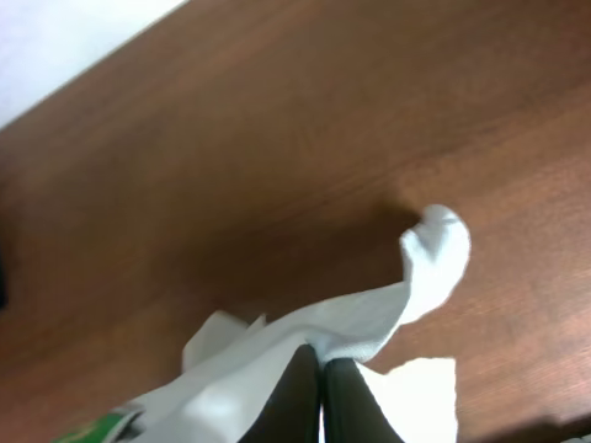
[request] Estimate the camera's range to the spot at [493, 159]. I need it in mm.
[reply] I'd estimate 449 mm.
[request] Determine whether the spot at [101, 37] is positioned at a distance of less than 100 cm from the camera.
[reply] Yes.
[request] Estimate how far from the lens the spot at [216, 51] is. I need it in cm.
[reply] About 61.0 cm from the camera.
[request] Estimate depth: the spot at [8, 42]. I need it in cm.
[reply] It's about 61.4 cm away.
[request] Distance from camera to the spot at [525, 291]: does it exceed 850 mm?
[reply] No.
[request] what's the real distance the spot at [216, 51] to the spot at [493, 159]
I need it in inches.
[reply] It comes to 16.8 in.
